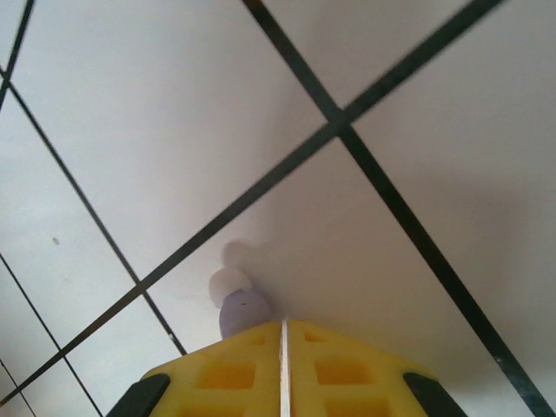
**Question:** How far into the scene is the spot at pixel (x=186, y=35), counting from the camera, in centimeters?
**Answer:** 8.9 centimeters.

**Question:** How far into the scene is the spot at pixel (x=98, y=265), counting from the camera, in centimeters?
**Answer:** 14.2 centimeters.

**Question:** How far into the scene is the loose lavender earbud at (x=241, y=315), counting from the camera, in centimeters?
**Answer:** 9.4 centimeters.

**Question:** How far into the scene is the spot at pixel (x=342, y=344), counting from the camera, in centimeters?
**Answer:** 7.5 centimeters.

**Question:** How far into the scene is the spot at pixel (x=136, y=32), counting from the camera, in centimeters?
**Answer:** 9.7 centimeters.

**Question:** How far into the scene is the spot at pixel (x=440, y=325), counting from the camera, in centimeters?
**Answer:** 7.7 centimeters.

